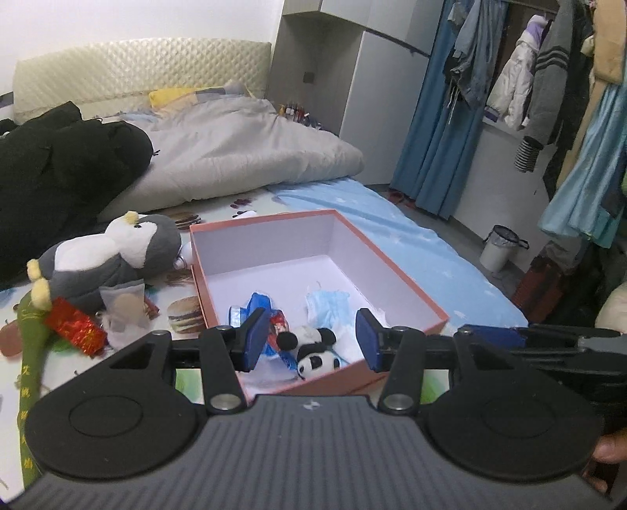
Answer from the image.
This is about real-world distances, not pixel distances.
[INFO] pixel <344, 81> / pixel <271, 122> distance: 0.81 m
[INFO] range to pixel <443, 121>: 1.99 m
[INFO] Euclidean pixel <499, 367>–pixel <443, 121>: 2.37 m
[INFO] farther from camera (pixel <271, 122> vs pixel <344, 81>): pixel <344, 81>
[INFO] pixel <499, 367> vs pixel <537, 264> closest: pixel <499, 367>
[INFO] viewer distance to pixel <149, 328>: 0.40 m
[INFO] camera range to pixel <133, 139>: 0.55 m
